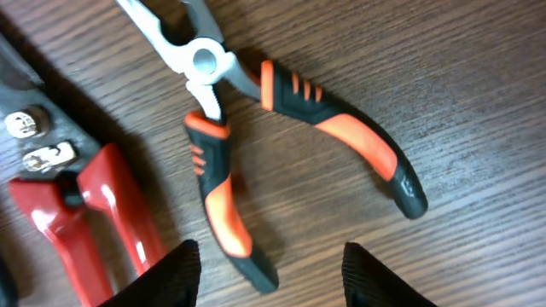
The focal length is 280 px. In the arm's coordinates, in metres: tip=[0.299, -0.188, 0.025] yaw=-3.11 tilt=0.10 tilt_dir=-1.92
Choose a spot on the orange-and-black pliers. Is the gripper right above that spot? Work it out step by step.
Orange-and-black pliers: pixel (214, 159)
Where the gripper would land: (267, 199)
Offset right in the picture ≈ -0.021 m
Offset up in the picture ≈ 0.027 m
Picture right, in the arm's axes = (cos(yaw), sin(yaw)) = (cos(-3.11), sin(-3.11)) = (-1.000, -0.032)
Picture up, in the arm's axes = (-sin(yaw), cos(yaw)) = (0.032, -1.000)
Move = offset right × picture right + offset up × picture up = -0.021 × (-1.000, -0.032) + 0.027 × (0.032, -1.000) = (0.022, -0.026) m
Goal = tip + move = (0.299, -0.188) + (0.022, -0.026) = (0.321, -0.214) m
Distance to move = √(0.022² + (-0.026)²) = 0.034 m
Lined up (within 0.02 m)? 0.034 ≥ 0.02, so no
